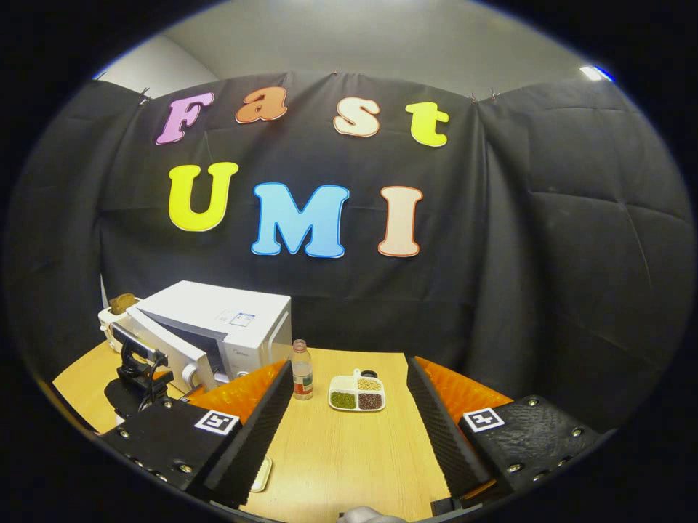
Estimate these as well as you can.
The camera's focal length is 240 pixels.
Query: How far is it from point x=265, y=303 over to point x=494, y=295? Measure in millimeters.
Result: 736 millimeters
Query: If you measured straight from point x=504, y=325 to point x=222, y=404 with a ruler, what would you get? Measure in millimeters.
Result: 804 millimeters
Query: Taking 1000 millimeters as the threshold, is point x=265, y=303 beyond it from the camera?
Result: no
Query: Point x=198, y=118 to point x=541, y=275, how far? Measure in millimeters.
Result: 1505 millimeters
